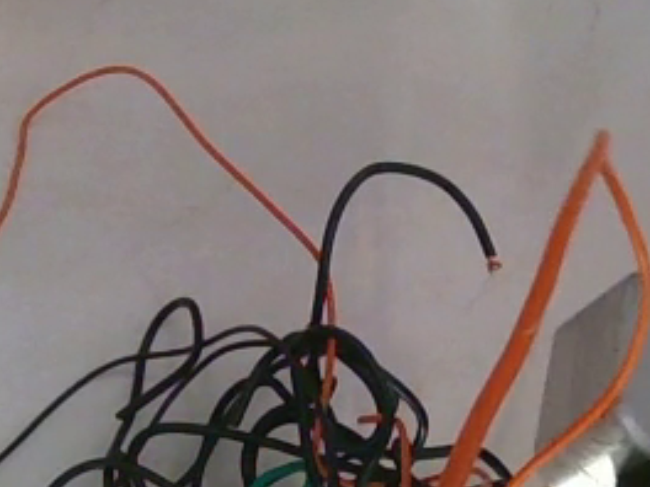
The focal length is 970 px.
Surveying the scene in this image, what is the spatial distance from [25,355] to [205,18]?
0.123m

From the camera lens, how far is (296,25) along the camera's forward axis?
32.9 centimetres

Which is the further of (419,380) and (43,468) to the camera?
(419,380)

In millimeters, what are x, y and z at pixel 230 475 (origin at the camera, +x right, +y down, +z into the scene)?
(-27, 67, 277)

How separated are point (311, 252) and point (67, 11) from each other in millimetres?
105

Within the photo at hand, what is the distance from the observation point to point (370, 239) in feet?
1.029

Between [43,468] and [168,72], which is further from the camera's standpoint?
[168,72]

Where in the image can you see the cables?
(212, 485)

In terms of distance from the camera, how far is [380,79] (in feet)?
1.093

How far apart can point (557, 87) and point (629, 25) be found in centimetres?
4.7

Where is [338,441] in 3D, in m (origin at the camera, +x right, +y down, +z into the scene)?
(0.004, 0.052, 0.251)

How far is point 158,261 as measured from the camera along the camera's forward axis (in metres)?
0.290

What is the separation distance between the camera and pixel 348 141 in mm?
322

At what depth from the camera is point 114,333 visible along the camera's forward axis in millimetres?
280

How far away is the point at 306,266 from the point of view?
304 mm

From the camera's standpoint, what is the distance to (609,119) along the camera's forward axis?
35.9 centimetres

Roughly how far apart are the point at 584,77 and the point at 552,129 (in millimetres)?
28

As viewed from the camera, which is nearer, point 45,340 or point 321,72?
point 45,340
